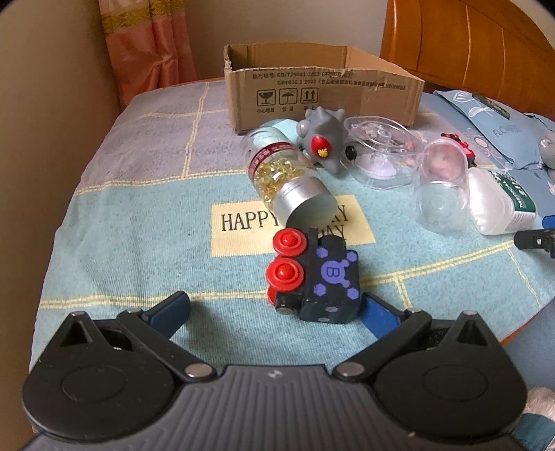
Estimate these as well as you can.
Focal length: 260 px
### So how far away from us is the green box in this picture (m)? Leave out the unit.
Not in frame.

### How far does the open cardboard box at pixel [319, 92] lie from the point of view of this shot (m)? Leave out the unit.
0.254

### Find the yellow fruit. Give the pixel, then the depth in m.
Yellow fruit not found.

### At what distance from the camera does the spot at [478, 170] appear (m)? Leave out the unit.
0.181

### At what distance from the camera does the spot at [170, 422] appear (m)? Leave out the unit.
0.040

